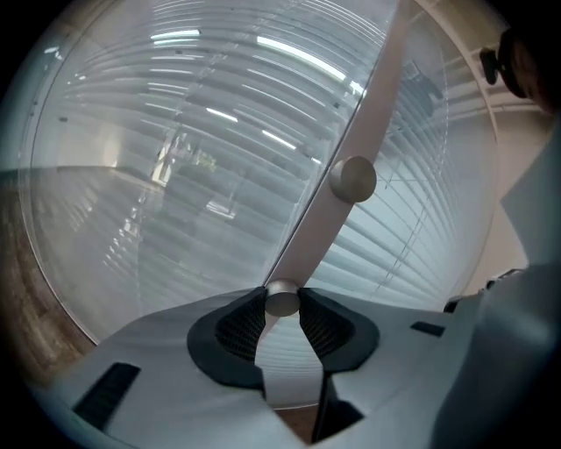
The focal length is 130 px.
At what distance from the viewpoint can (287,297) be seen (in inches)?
3.69

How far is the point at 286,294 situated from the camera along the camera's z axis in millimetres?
94

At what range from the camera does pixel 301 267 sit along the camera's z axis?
0.342 ft

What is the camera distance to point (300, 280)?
105 mm

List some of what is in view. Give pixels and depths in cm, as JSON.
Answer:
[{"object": "tilt knob", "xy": [283, 299], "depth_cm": 9.4}]

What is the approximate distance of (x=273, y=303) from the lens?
3.69 inches

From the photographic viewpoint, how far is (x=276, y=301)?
0.09 metres
